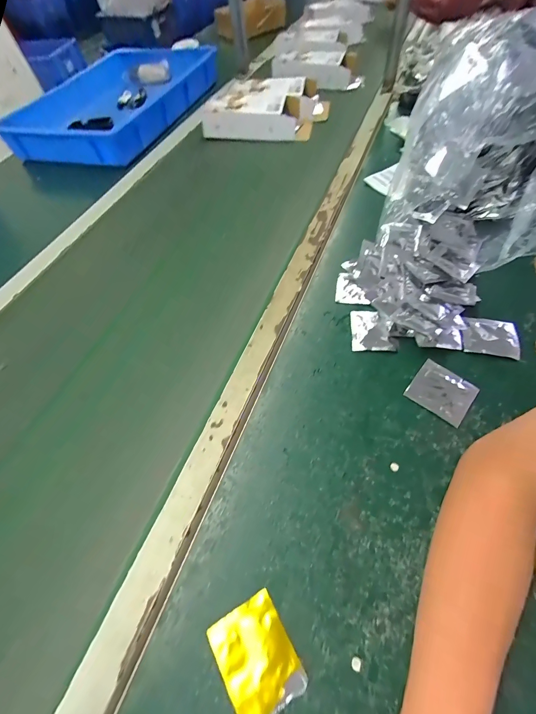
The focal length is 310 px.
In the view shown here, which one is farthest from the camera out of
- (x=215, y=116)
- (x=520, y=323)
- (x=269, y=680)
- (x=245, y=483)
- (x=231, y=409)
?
(x=215, y=116)

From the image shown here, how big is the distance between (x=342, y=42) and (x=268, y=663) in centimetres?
137.7

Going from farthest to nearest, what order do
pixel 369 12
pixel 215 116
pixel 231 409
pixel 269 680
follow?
pixel 369 12
pixel 215 116
pixel 231 409
pixel 269 680

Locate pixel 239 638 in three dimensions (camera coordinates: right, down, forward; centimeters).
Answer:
(-2.5, 24.7, 27.0)

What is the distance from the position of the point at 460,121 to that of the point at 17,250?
1.783 metres

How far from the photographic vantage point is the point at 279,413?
1.255ft

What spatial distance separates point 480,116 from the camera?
0.409 m

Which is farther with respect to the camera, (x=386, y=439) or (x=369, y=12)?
(x=369, y=12)

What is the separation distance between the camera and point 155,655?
26.9cm

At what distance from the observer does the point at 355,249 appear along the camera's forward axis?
1.646 ft

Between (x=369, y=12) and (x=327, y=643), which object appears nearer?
(x=327, y=643)

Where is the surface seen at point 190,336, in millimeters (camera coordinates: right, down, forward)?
(-234, -60, 973)

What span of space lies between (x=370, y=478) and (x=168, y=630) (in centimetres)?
23.6

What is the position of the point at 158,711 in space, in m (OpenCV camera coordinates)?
(-0.088, 0.288, 0.251)

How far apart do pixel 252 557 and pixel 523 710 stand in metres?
0.239

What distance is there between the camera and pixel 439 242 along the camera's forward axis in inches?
19.52

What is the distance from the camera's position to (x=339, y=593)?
0.925 feet

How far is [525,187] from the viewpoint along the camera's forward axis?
517 millimetres

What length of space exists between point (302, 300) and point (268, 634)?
1.301 feet

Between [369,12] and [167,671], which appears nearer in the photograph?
[167,671]

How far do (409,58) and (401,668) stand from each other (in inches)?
51.75

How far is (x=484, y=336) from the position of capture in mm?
418

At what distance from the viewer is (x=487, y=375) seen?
0.388 metres
